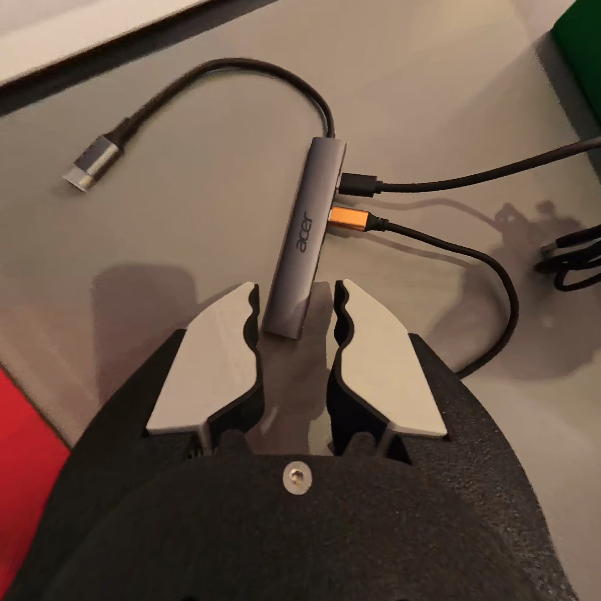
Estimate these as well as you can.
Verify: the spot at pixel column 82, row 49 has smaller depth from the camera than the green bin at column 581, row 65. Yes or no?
Yes.
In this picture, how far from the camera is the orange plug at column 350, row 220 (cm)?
About 14.6 cm.
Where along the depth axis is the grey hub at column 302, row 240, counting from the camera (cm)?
About 14.5 cm.
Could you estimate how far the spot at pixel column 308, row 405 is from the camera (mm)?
About 152 mm.
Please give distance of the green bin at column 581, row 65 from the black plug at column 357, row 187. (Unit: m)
About 0.227 m.
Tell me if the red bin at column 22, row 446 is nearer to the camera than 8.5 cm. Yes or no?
No.
